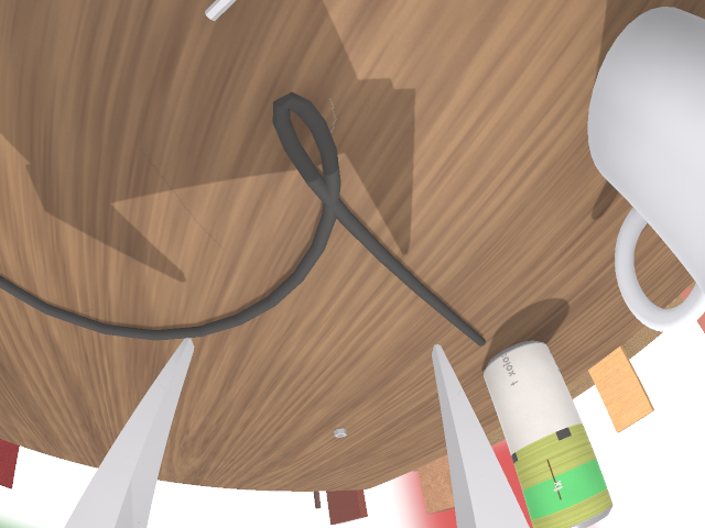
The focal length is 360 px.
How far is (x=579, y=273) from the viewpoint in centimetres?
18.3

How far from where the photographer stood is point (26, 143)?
0.278 feet

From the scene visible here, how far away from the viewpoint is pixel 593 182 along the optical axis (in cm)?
13.5

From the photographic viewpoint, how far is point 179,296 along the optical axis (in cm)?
14.9

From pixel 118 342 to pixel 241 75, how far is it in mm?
158

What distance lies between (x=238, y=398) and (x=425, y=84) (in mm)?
219

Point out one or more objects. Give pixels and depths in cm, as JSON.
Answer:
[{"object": "nut", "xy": [340, 432], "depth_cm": 29.1}, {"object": "can", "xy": [546, 439], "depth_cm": 17.9}]

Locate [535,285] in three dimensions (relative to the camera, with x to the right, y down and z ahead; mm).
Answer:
(101, 12, 183)

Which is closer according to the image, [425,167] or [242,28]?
[242,28]

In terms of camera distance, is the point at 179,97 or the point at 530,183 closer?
the point at 179,97

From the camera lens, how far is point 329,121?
105 millimetres

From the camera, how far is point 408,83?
0.10m

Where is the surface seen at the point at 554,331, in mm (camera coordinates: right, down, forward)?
(145, 48, 229)

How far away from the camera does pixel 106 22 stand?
0.224ft

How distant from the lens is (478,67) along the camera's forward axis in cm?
9.6

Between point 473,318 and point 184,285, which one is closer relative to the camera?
point 184,285

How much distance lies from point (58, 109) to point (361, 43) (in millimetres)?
97

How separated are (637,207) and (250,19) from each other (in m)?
0.15
